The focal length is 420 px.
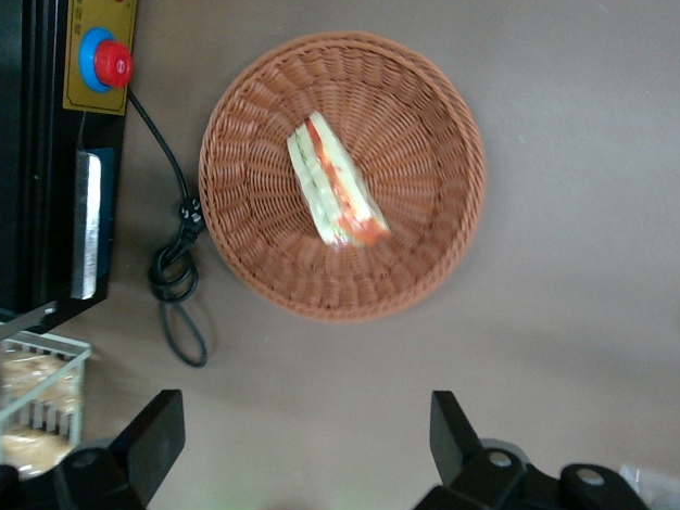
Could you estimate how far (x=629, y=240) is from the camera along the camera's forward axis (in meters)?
0.47

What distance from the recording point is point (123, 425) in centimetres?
59.8

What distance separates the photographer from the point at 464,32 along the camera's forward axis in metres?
0.43

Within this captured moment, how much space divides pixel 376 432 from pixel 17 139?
1.675 feet

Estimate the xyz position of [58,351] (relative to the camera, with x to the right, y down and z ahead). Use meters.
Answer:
(-0.373, 0.127, 0.553)

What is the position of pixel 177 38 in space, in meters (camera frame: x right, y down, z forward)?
(-0.176, -0.236, 0.460)

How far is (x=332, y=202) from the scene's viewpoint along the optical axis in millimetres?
376

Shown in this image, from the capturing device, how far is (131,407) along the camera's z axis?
589 millimetres

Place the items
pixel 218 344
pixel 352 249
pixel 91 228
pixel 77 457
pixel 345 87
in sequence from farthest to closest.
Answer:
pixel 218 344 → pixel 352 249 → pixel 345 87 → pixel 91 228 → pixel 77 457

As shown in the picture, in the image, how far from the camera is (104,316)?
21.88 inches

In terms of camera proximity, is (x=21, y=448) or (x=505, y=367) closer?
(x=505, y=367)

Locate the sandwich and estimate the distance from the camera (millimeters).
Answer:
(337,183), 383 millimeters

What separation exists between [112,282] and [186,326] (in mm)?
109

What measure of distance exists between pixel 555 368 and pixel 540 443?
11.0 cm

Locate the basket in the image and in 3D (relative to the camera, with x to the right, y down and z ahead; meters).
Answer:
(426, 268), at (0.094, 0.015, 0.458)

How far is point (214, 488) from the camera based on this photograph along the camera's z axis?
61.2 cm

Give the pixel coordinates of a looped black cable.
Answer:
(179, 272)

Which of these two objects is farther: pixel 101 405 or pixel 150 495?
pixel 101 405

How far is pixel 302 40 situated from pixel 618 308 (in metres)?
0.46

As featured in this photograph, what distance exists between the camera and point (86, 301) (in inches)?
19.05
